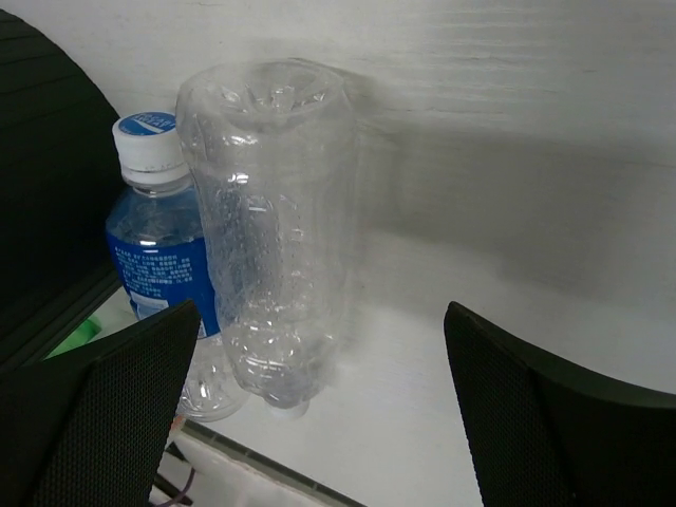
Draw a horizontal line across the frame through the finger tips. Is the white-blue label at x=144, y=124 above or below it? Above
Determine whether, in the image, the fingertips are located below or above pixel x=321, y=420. Above
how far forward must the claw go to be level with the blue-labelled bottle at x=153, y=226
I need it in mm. 49 mm
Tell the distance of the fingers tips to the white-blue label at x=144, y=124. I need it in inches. 4.4 in
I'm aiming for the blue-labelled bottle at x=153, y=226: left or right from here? Left
